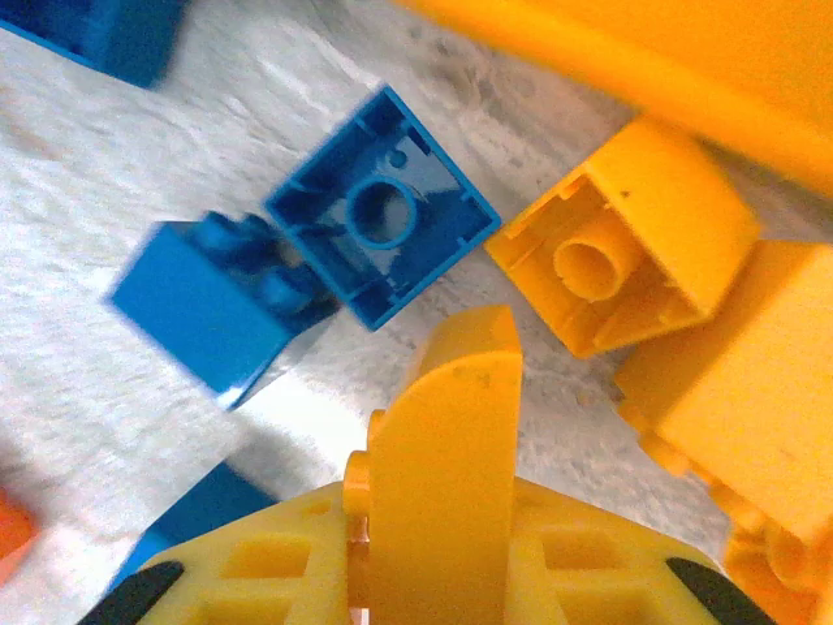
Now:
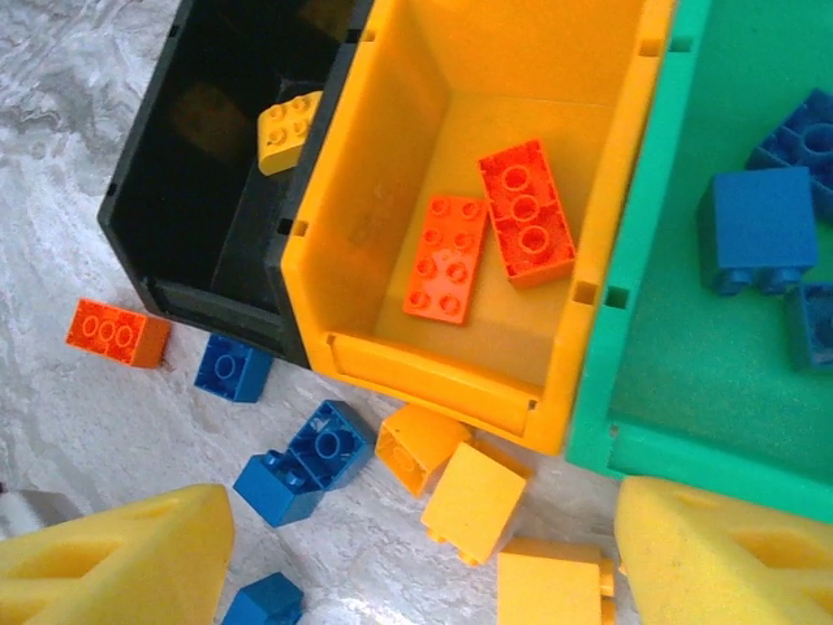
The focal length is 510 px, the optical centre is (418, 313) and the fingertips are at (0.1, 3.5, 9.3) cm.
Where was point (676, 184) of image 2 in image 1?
out of view
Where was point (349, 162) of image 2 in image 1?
out of view
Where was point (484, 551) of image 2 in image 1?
out of view
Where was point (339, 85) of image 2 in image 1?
out of view
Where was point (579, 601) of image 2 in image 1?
out of view
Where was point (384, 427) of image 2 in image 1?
[586, 182]
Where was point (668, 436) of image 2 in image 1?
out of view
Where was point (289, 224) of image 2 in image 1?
out of view
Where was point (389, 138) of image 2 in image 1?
out of view
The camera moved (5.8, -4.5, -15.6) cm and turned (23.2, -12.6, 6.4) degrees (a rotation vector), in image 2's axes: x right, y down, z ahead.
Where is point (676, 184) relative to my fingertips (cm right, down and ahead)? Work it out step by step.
Match in image 1: out of view, so can't triangulate
Depth ≈ 23.1 cm
Right of the camera = (x - centre x) * depth / focal length = (676 - 418) * 23.1 / 510 = 11.7 cm
Down from the camera = (y - centre y) * depth / focal length = (184 - 313) * 23.1 / 510 = -5.8 cm
From the fingertips = (right, down, depth) - fingertips = (11.7, -5.8, 23.1) - (0.1, 3.5, 9.3) = (11.6, -9.3, 13.8) cm
If I closed now, would that point be between the fingertips? no
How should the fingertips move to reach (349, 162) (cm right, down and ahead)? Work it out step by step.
Match in image 1: out of view, so can't triangulate
Depth ≈ 21.4 cm
Right of the camera = (x - centre x) * depth / focal length = (349 - 418) * 21.4 / 510 = -2.9 cm
Down from the camera = (y - centre y) * depth / focal length = (162 - 313) * 21.4 / 510 = -6.3 cm
From the fingertips = (right, down, depth) - fingertips = (-2.9, -6.3, 21.4) - (0.1, 3.5, 9.3) = (-3.0, -9.8, 12.1) cm
If I closed now, would that point be between the fingertips? no
